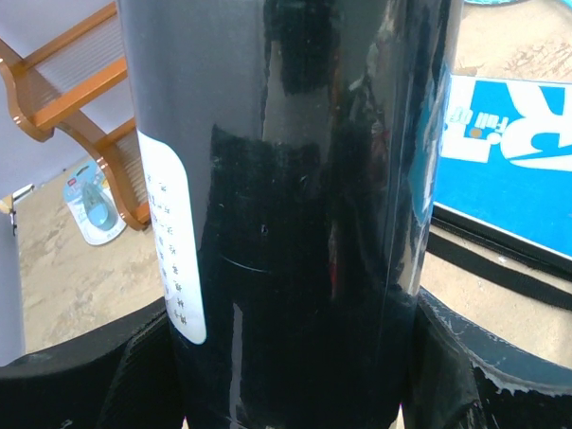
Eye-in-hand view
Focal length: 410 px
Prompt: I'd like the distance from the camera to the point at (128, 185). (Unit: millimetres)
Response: Roughly 550 mm from the viewpoint.

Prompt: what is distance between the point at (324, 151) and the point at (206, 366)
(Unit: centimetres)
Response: They're about 5.5 cm apart.

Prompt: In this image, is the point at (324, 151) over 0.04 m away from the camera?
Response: yes

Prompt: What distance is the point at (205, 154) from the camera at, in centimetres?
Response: It's about 7.0 cm away.

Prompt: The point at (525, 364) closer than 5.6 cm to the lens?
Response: no

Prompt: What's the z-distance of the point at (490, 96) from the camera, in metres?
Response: Estimated at 0.409 m.

